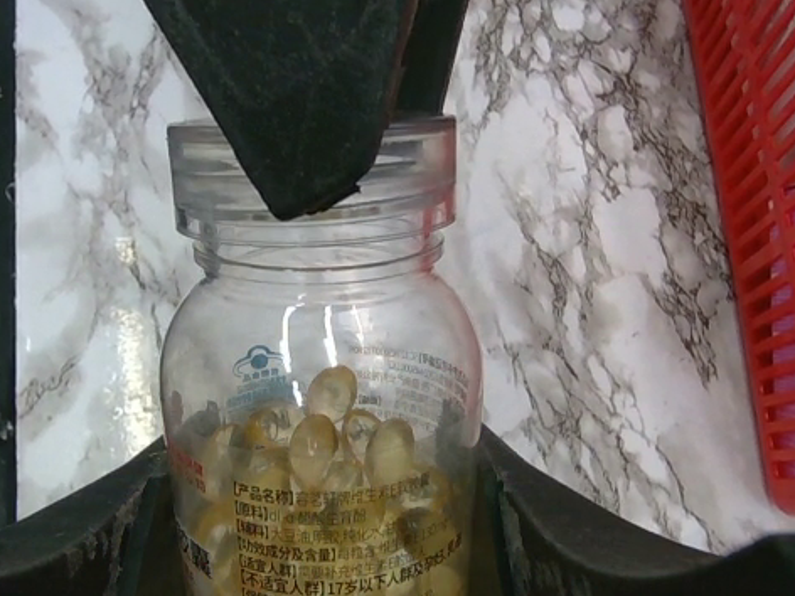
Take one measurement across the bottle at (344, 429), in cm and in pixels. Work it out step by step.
Real span: about 4.8 cm
Endpoints: (165, 429), (479, 429)
Span in pixels = 479 - 165 = 314 px
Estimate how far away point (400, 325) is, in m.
0.090
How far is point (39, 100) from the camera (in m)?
0.406
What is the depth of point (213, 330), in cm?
9.1
